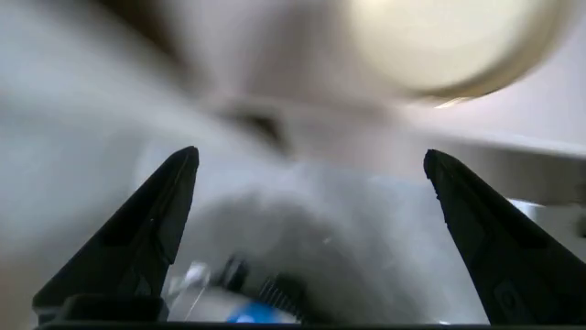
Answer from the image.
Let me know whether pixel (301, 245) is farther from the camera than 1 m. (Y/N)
N.

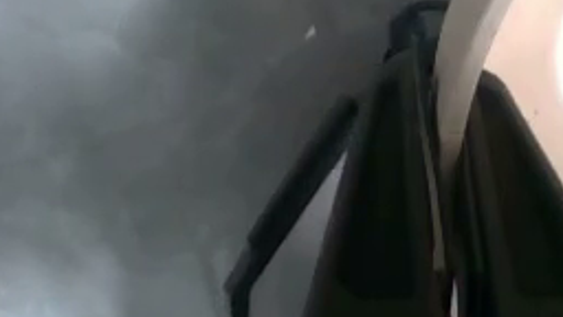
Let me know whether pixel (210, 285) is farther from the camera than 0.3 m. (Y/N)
Y.

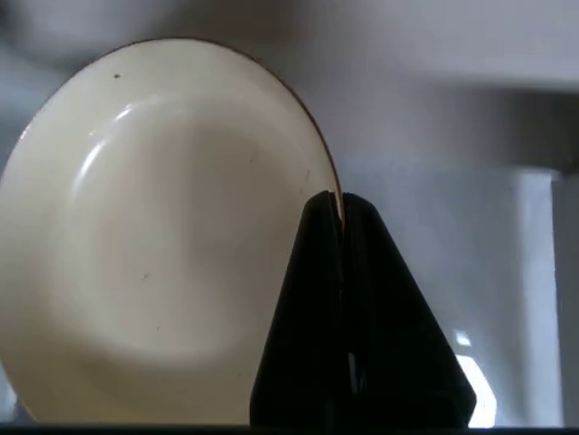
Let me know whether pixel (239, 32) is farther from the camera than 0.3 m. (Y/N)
Y.

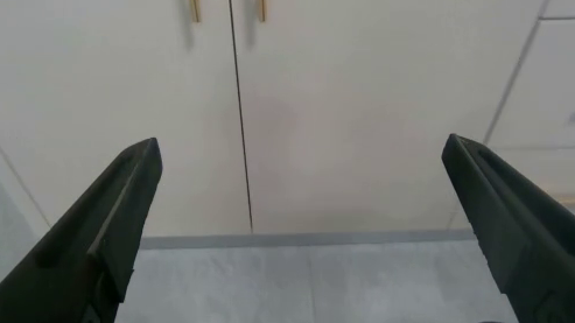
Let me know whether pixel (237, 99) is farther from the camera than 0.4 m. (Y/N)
Y.

